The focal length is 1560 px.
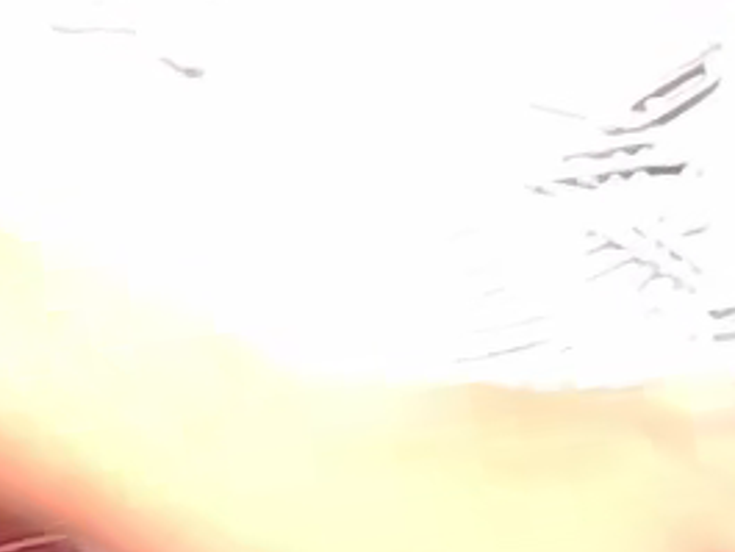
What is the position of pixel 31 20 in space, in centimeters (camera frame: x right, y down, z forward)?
(-9.1, -6.9, 42.0)

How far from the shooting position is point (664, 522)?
23.5 centimetres

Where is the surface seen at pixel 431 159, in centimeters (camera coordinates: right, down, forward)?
(1.7, -3.0, 40.4)

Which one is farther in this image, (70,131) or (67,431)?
(70,131)

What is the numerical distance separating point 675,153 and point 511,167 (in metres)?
0.04

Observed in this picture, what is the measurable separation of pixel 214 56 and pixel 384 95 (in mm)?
47

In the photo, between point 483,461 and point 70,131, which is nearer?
point 483,461

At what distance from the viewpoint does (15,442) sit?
0.831ft

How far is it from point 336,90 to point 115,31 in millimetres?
63

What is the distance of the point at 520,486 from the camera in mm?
243

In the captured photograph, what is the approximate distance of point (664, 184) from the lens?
0.40m

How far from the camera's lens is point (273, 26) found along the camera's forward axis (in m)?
0.42

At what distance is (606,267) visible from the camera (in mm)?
400

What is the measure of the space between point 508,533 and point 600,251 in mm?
174

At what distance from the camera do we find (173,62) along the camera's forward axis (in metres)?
0.41

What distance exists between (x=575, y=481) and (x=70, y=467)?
0.264 feet

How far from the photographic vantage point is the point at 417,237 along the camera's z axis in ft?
1.32

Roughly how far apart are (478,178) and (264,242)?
0.189 ft

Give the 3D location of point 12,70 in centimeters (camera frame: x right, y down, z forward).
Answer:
(-9.5, -5.5, 41.6)

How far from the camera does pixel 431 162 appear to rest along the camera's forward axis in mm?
405
